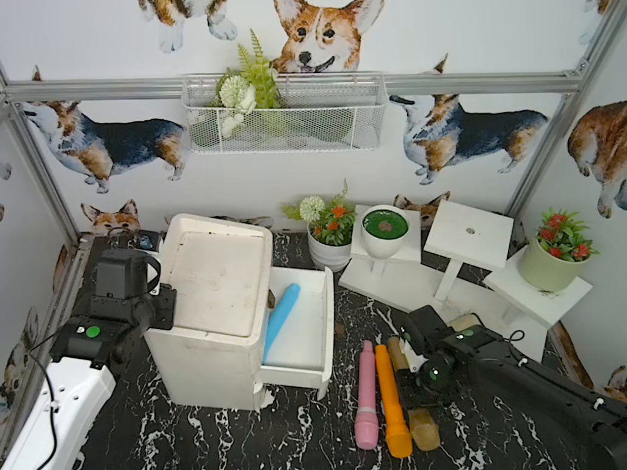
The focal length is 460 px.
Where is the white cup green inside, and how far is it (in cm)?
(384, 229), 92.5 cm
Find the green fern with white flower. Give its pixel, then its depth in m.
(238, 97), 0.835 m
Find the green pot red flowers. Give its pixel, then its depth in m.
(549, 263), 0.845 m
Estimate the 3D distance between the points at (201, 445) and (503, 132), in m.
0.96
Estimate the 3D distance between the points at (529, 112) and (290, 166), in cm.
55.3
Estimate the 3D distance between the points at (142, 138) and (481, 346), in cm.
83.0
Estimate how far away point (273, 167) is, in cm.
112.6
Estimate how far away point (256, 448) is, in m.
0.88
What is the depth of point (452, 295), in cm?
105.3
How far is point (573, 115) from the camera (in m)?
0.99
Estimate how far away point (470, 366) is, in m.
0.62
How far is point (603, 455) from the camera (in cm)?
43.8
